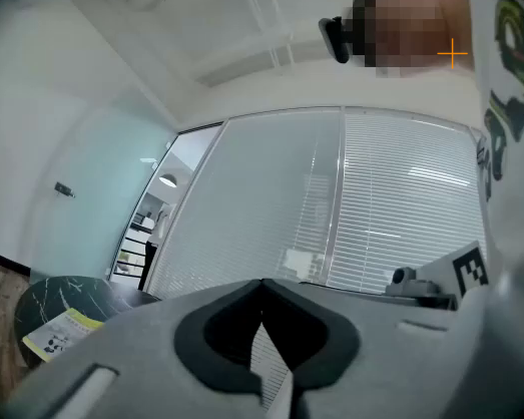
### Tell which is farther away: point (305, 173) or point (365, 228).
point (305, 173)

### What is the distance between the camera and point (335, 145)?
85.8 cm

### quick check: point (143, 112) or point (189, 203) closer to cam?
point (189, 203)

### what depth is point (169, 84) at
151.4 cm

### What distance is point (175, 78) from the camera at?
155.4 cm

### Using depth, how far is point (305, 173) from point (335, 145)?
28.6 cm

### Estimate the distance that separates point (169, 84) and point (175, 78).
15.5 cm

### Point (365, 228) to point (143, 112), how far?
232.0 cm

